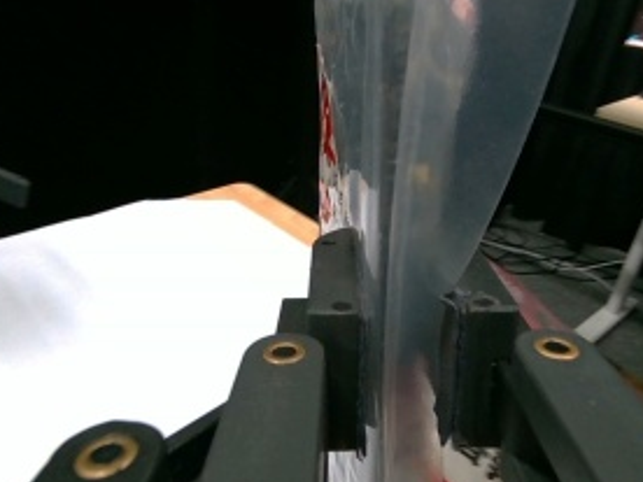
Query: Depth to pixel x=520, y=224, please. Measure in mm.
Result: About 2245 millimetres
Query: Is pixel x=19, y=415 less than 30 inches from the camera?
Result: Yes
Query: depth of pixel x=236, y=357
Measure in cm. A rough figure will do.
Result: About 48 centimetres
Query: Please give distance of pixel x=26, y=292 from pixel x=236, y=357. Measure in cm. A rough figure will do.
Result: About 24 centimetres
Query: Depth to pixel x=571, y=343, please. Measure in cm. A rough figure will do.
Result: About 7 centimetres
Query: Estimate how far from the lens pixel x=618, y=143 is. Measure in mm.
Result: About 1029 millimetres
